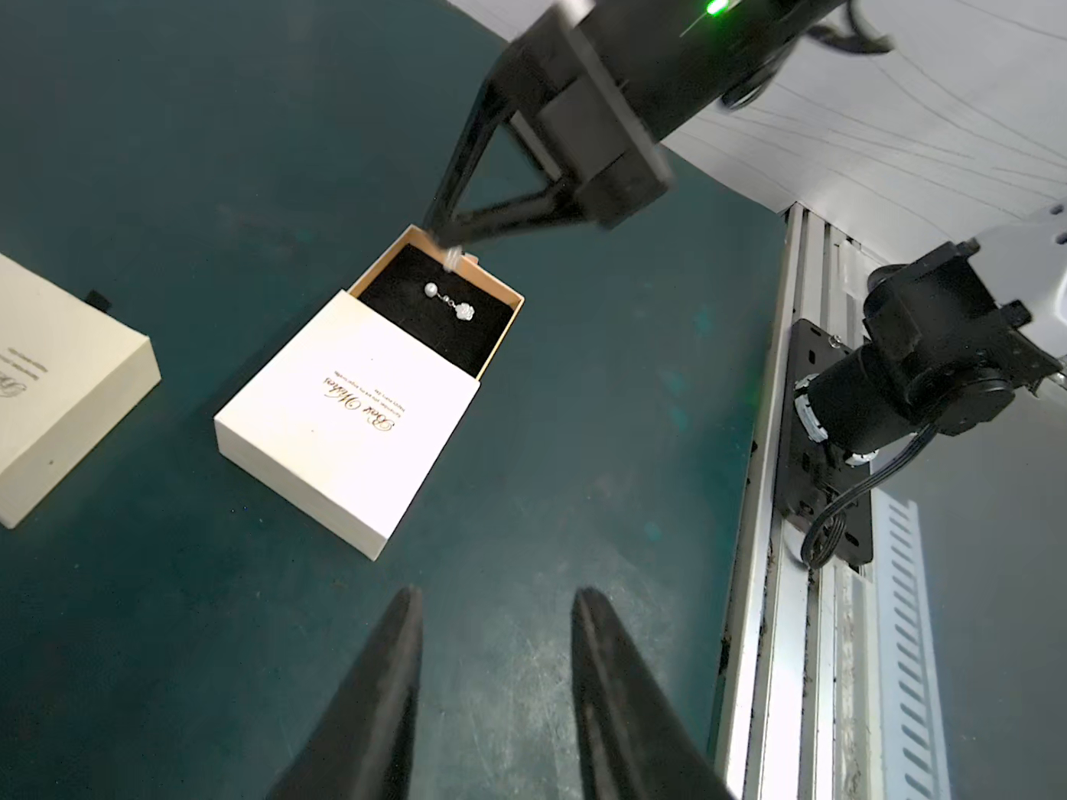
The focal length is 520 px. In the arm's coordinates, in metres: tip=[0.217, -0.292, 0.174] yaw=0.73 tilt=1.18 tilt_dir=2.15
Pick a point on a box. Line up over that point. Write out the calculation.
Box: at (342, 421)
Going straight down, the gripper lands at: (375, 706)
Offset right in the picture ≈ -0.036 m
Offset up in the picture ≈ 0.098 m
Picture right, in the arm's axes = (cos(yaw), sin(yaw)) = (cos(0.73), sin(0.73)) = (0.745, 0.667)
Picture up, in the arm's axes = (-sin(yaw), cos(yaw)) = (-0.667, 0.745)
Move = offset right · picture right + offset up · picture up = -0.036 · (0.745, 0.667) + 0.098 · (-0.667, 0.745) = (-0.092, 0.049) m
Target = tip + move = (0.217, -0.292) + (-0.092, 0.049) = (0.125, -0.243) m
Length of the move = √((-0.092)² + 0.049²) = 0.104 m
Already lined up (within 0.02 m)? 0.104 ≥ 0.02, so no
